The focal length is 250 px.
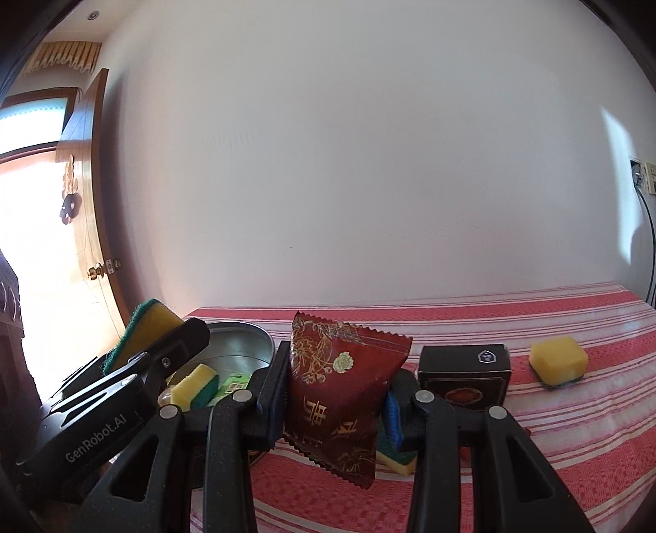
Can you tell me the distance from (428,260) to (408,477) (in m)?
0.379

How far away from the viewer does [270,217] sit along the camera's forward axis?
51.7 centimetres

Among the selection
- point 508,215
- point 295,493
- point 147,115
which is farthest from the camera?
point 147,115

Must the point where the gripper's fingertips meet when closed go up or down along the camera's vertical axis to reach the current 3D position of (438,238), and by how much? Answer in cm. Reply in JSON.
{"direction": "up", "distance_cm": 12.4}

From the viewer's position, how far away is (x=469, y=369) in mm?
175

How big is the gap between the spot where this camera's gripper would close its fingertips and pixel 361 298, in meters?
0.391

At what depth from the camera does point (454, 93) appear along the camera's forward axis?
310mm

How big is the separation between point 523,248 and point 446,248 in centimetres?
16.0

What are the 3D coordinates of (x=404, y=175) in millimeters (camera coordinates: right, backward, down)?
(130, -403, -198)

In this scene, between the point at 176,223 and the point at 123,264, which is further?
the point at 123,264

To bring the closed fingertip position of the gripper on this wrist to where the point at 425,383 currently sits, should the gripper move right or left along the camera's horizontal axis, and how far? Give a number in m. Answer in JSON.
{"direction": "right", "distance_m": 0.075}

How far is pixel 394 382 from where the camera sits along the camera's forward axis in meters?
0.089

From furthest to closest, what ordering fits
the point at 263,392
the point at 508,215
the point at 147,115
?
the point at 147,115
the point at 508,215
the point at 263,392

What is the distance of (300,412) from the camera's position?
0.089m

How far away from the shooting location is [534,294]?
358mm

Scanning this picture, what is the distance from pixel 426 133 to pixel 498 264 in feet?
0.898

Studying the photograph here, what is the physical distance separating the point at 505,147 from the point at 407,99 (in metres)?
0.198

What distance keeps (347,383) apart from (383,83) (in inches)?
19.30

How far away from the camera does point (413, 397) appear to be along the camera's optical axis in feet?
0.252

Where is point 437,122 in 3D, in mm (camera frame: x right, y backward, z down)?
(186, -346, -289)

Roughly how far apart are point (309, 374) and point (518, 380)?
0.797 ft

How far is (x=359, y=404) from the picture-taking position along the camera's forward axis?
3.35 inches

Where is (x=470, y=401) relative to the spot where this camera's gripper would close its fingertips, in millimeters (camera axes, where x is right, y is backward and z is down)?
(120, -49, 64)

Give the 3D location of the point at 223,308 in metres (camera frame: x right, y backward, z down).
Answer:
(-0.290, -0.629, 0.060)

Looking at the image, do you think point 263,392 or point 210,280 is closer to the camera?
point 263,392

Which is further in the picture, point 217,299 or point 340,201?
point 217,299

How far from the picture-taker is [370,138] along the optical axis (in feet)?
1.301
